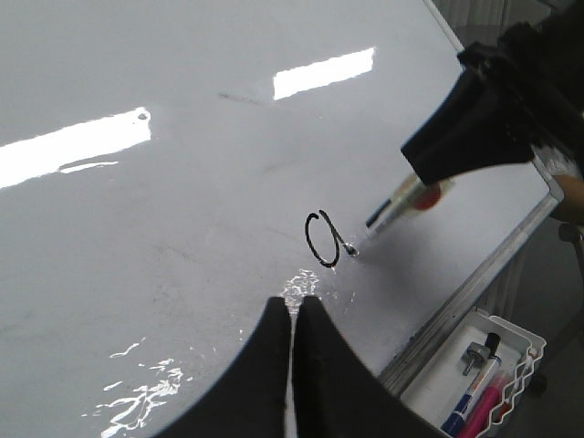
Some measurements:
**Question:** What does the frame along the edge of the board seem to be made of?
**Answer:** Metal, probably aluminium.

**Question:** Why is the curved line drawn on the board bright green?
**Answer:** The curved line drawn on the board is not green; it is black.

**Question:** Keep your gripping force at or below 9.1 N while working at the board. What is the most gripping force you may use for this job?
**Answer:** I may use at most 9.1 N of gripping force.

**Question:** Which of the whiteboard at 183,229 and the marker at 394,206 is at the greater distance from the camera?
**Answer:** I think the marker.

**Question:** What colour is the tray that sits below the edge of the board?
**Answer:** The tray is white.

